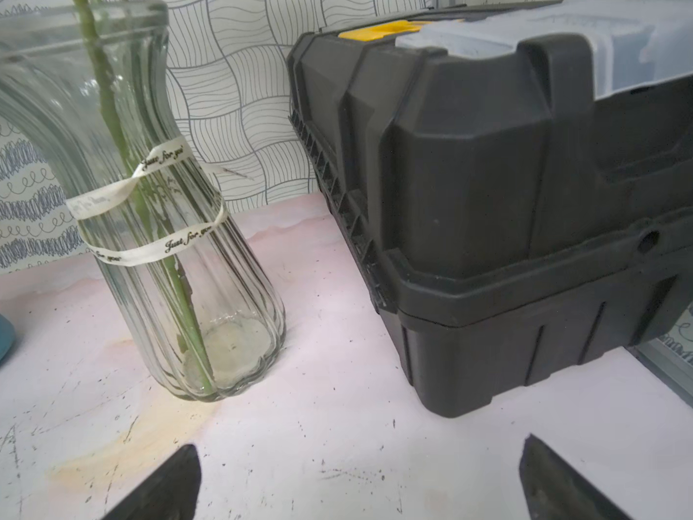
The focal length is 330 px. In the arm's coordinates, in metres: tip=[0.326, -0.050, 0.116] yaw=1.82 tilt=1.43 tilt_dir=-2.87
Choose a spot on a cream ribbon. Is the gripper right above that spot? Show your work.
Cream ribbon: at (146, 251)
Going straight down, the gripper lands: below the image
Error right in the image: about -0.109 m
Error up in the image: about 0.097 m
Image right, in the arm's axes = (cos(yaw), sin(yaw)) = (cos(1.82), sin(1.82)) = (-0.247, 0.969)
Image up, in the arm's axes = (-sin(yaw), cos(yaw)) = (-0.969, -0.247)
Move = error right * image right + error up * image up = -0.109 * (-0.247, 0.969) + 0.097 * (-0.969, -0.247) = (-0.067, -0.130) m
New position = tip + move = (0.326, -0.050) + (-0.067, -0.130) = (0.259, -0.180) m
Length of the move = sqrt((-0.067)^2 + (-0.130)^2) = 0.146 m
Lined up (within 0.02 m)? 0.146 >= 0.02, so no
